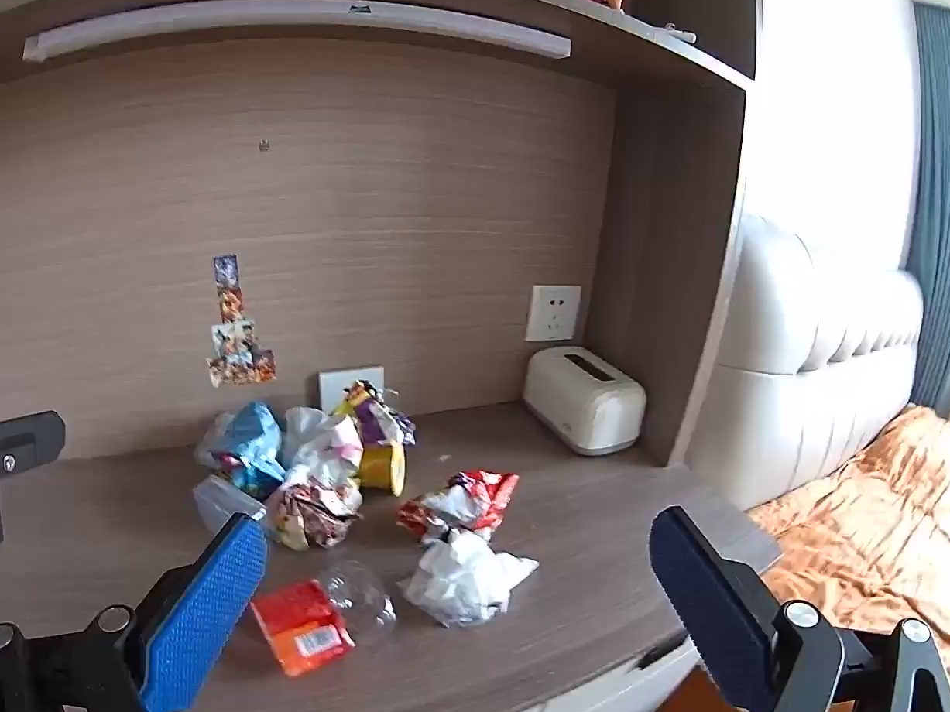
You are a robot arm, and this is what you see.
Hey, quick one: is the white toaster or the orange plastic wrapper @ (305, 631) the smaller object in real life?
the orange plastic wrapper
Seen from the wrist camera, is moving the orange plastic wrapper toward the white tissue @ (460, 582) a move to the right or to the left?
right
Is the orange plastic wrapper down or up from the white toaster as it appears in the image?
down
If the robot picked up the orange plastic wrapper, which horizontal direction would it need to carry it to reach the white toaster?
right
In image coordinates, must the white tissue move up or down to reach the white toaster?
up
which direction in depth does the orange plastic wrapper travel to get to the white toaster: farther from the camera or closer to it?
farther
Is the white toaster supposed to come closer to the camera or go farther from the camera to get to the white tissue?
closer
